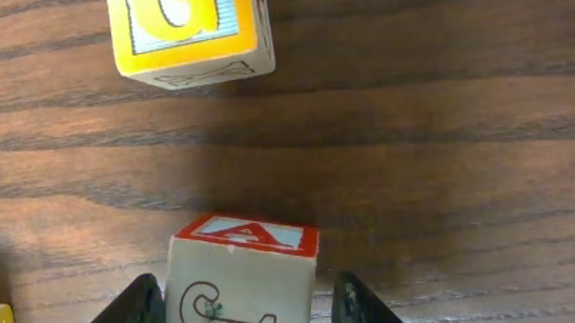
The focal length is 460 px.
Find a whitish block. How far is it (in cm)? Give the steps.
Location: (240, 276)
Opposite edges: (167, 299), (308, 316)
Span in the image = √((308 − 167)² + (316 − 299)²) = 142 px
Physical span ≈ 2.8 cm
Distance = focal length × physical span / span in the image = 460 × 2.8 / 142 = 9.1 cm
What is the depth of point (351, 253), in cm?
11.5
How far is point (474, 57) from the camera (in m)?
0.108
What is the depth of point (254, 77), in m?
0.119
